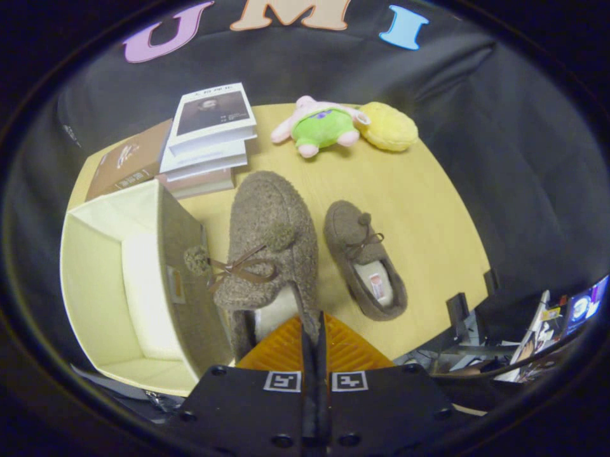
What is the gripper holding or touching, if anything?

It looks like the nearer slipper

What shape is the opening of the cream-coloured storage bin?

The opening of the bin is roughly rectangular.

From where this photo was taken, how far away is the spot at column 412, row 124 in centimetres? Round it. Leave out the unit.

43

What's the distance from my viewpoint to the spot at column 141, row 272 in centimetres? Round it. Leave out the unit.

27

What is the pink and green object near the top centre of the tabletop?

It is a soft plush toy.

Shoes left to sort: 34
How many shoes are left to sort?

34 shoes

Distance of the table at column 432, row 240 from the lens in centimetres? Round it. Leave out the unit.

39

